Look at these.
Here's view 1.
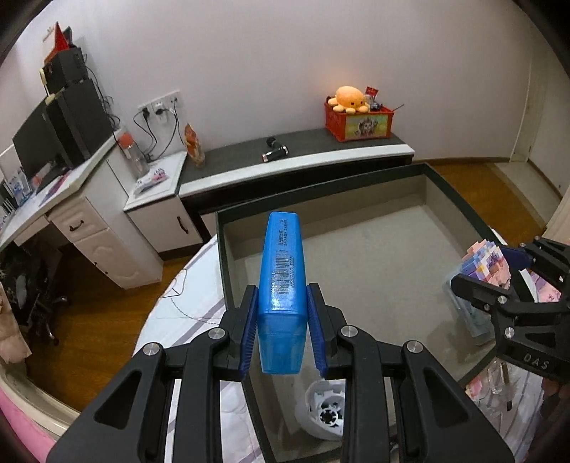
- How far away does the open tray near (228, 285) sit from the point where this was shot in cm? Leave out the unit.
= 17.3
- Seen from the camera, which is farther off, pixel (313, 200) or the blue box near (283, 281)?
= pixel (313, 200)
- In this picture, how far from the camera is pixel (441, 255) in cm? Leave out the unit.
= 20.7
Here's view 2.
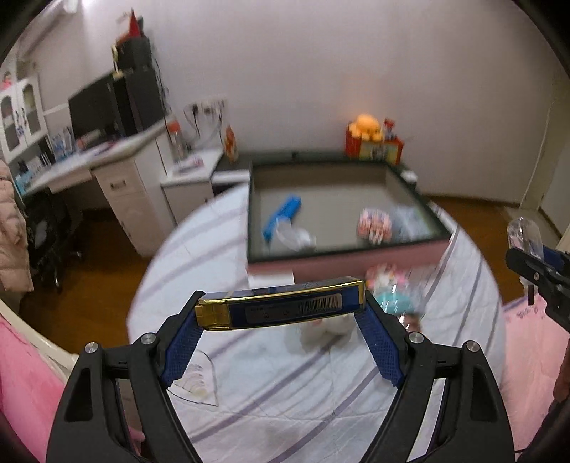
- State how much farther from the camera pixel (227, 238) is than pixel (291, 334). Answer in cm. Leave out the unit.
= 10.9
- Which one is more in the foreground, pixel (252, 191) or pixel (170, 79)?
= pixel (252, 191)
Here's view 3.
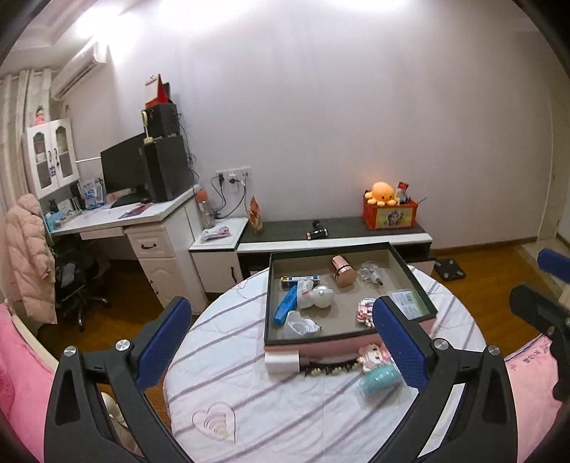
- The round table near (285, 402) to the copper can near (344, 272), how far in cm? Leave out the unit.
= 26.7
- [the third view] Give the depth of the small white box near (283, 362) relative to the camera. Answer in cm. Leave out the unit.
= 26.8
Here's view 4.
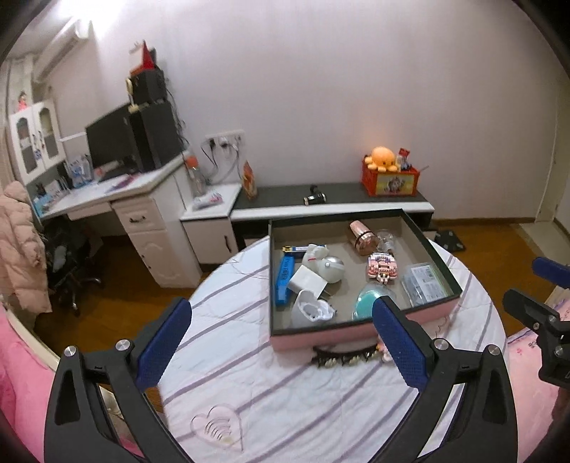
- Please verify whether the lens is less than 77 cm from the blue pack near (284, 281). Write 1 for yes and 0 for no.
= 1
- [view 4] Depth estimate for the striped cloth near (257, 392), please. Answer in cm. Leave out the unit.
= 21.6
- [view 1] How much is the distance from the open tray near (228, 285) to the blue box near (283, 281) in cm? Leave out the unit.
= 8.2
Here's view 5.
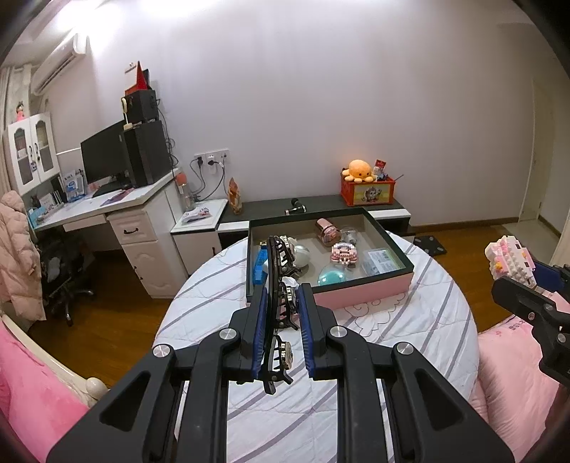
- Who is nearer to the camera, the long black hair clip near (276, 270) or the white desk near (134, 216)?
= long black hair clip
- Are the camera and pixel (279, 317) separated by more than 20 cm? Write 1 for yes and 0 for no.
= 0
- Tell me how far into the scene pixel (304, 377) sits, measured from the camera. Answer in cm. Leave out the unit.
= 23.9
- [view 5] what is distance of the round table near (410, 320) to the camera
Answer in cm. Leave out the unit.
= 28.4
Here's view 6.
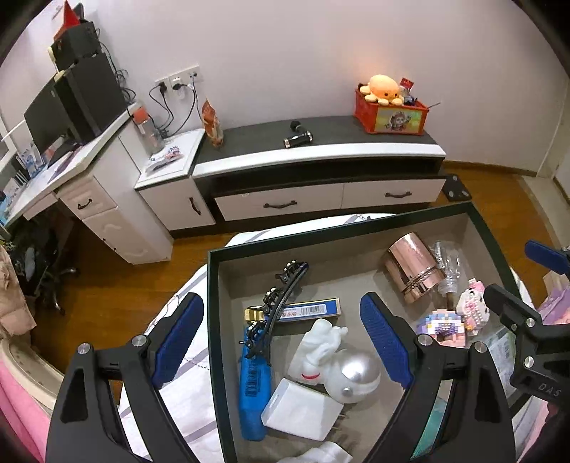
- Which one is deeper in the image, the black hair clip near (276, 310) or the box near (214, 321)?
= black hair clip
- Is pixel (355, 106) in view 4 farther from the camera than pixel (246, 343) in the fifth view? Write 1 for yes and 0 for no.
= 1
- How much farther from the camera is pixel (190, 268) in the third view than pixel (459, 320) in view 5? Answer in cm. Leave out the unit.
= 98.5
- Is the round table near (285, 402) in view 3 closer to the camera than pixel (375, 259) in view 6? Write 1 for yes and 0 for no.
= 0
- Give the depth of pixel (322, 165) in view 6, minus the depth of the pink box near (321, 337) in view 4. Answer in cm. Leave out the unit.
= 65.9
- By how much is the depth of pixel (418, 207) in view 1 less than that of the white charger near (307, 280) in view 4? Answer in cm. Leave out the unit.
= 5.9
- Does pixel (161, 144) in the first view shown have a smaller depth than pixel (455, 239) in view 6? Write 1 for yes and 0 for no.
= 0
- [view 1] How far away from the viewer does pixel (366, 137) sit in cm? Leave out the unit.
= 98.8
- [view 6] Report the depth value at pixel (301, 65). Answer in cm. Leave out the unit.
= 78.0
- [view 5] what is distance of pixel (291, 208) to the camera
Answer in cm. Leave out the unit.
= 135.5
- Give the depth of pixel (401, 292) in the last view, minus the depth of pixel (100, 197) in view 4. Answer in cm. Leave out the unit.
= -71.1
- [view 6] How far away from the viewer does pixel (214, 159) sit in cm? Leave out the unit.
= 87.5
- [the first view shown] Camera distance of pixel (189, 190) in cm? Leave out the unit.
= 88.2
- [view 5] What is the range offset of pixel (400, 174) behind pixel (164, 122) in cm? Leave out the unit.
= 22.5
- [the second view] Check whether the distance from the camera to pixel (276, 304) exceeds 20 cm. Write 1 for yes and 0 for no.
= 0
